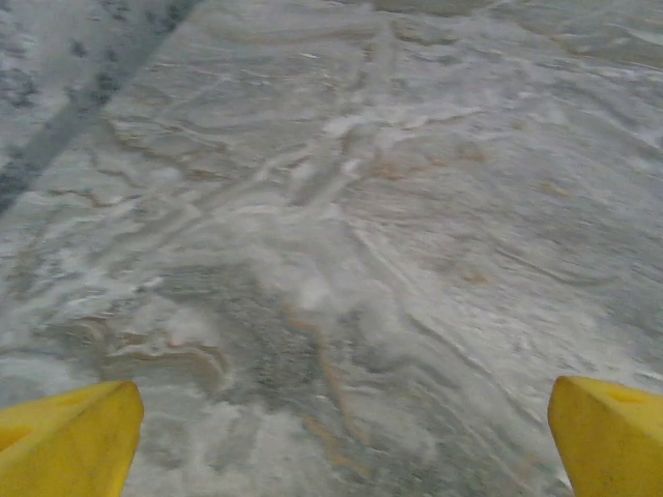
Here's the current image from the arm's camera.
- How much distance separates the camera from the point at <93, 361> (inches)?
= 6.4
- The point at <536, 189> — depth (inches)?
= 7.5
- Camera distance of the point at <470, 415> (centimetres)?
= 13.6
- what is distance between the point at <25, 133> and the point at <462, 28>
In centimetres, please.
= 30.4
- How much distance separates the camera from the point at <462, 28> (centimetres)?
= 27.7
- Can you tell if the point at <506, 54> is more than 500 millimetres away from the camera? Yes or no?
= no
